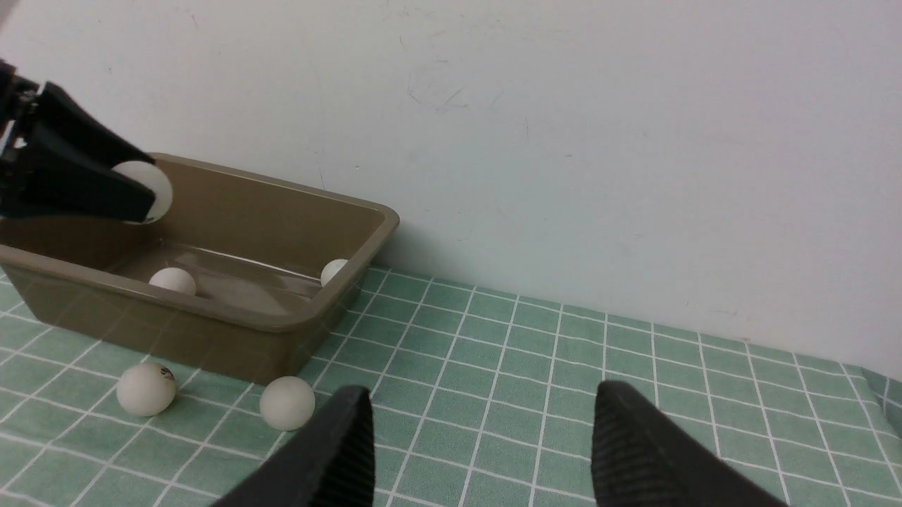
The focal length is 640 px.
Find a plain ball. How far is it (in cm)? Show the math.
Position in the image: (286, 398)
Edge pixels: (267, 423), (306, 384)
Size in pixels = sqrt((306 - 267)**2 + (423 - 384)**2) = 55 px
Real size ~ 3.9 cm
Distance = focal length * real size / size in pixels = 640 * 3.9 / 55 = 45.4 cm
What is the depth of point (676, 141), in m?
0.584
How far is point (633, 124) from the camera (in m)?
0.585
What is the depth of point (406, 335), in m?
0.614
